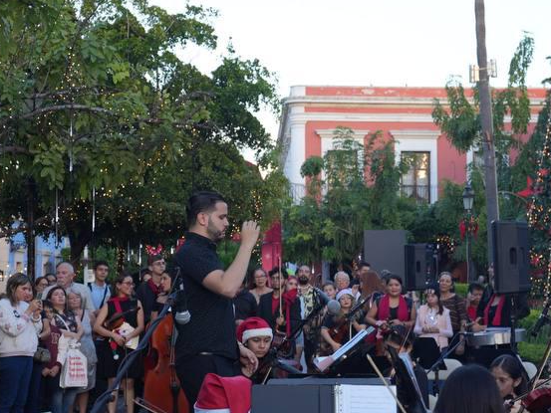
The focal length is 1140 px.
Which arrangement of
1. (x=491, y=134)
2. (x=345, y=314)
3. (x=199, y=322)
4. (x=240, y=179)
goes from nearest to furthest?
(x=199, y=322), (x=345, y=314), (x=491, y=134), (x=240, y=179)

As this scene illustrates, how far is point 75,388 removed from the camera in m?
13.5

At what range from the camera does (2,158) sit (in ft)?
53.4

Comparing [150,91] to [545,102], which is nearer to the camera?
[150,91]

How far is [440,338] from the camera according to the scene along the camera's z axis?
1489 centimetres

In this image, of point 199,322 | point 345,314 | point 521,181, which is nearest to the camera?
point 199,322

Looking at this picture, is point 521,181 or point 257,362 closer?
point 257,362

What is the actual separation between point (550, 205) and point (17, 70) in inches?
555

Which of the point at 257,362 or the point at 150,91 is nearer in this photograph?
the point at 257,362

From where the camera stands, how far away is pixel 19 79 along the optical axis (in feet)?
47.3

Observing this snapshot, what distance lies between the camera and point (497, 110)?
3317 cm

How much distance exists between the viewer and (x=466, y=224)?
1297 inches

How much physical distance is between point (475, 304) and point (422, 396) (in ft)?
29.8

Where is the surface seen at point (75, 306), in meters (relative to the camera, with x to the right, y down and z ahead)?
(-2.40, 1.19, 13.89)

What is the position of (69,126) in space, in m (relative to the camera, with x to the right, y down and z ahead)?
(-2.74, -1.06, 15.39)

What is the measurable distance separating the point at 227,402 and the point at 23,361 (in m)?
7.20

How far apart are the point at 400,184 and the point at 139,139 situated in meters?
33.9

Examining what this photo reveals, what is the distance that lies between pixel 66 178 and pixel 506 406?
1116 cm

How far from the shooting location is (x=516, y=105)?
108 feet

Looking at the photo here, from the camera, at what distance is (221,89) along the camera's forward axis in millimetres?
32988

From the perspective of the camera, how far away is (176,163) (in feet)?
91.1

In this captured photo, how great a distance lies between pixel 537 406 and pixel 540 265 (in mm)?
17903

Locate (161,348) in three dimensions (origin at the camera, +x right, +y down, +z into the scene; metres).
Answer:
(-1.20, 1.51, 12.27)
